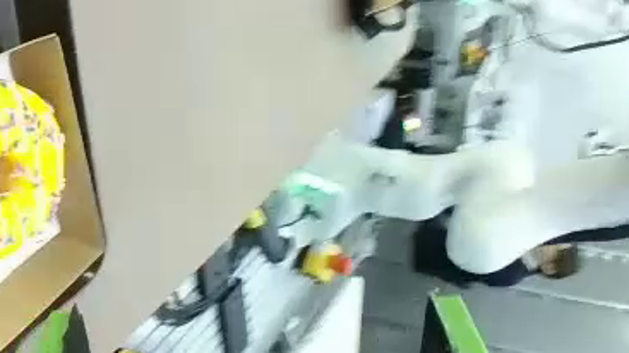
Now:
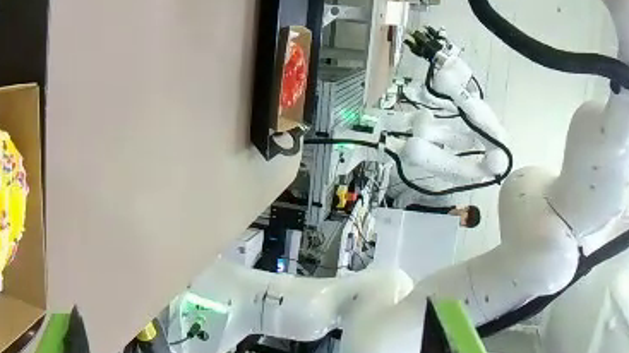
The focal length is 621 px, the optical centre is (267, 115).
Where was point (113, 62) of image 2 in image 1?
out of view
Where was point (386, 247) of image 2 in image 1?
[517, 105]
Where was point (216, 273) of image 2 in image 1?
[328, 150]
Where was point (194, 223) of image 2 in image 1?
[286, 118]
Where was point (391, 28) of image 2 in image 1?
out of view
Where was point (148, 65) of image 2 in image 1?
out of view
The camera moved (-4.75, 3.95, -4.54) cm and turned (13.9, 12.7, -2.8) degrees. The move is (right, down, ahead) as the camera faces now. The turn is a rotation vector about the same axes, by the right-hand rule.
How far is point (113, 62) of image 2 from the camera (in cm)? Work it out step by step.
In image 1: out of view, so can't triangulate
Depth by eye ≈ 46.7 cm
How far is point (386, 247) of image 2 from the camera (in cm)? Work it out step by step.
In image 1: (517, 105)
Lens distortion: too large to triangulate
Depth by eye ≈ 256.7 cm
